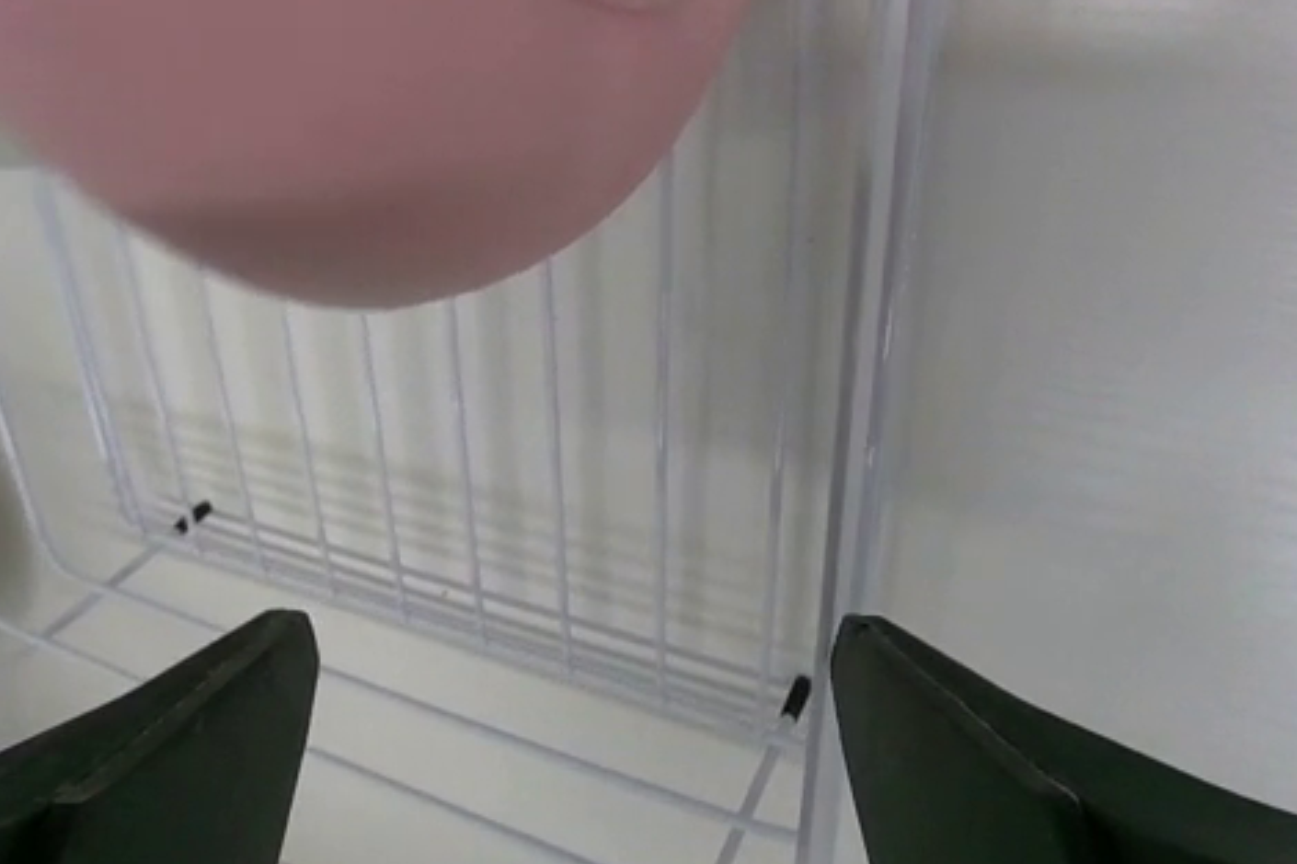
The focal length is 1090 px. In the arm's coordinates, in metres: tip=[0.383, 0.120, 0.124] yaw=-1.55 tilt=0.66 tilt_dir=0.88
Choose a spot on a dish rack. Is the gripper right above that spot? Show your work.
Dish rack: at (567, 503)
Spot straight below the gripper: (861, 355)
Gap right in the image: about -0.082 m
Gap up in the image: about -0.060 m
Image right, in the arm's axes = (cos(yaw), sin(yaw)) = (cos(-1.55), sin(-1.55)) = (0.021, -1.000)
Image up, in the arm's axes = (-sin(yaw), cos(yaw)) = (1.000, 0.021)
Move = gap right * image right + gap up * image up = -0.082 * (0.021, -1.000) + (-0.060) * (1.000, 0.021) = (-0.062, 0.081) m
Goal = tip + move = (0.383, 0.120) + (-0.062, 0.081) = (0.321, 0.201) m
Distance to move = sqrt((-0.062)^2 + 0.081^2) = 0.102 m
Lined up (within 0.02 m)? 0.102 >= 0.02, so no
